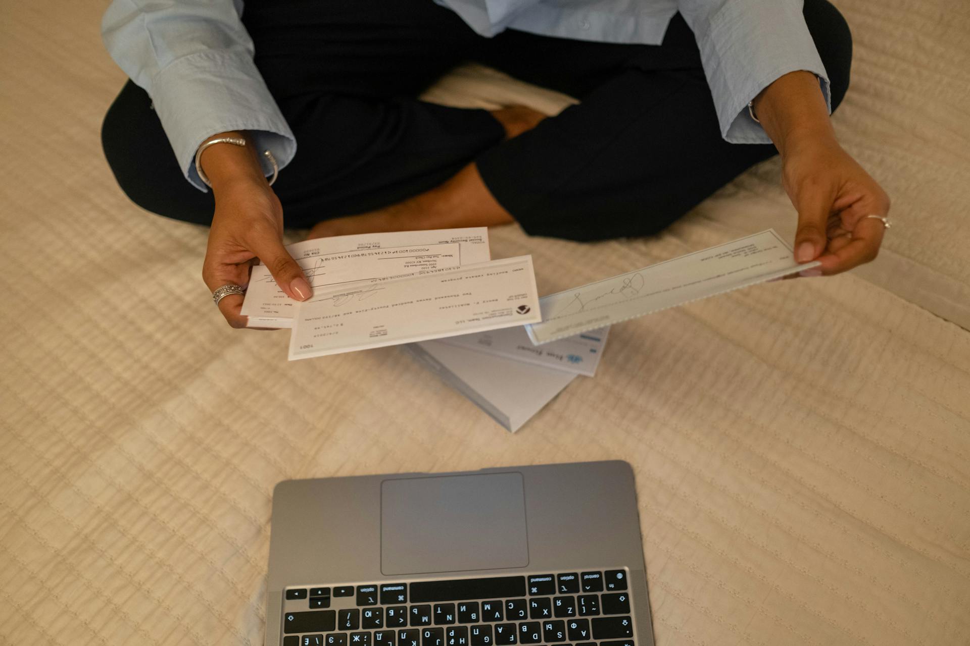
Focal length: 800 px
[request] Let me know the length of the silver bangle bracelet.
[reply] Estimated 71 mm.
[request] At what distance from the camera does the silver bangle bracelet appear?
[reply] Estimated at 704 mm.
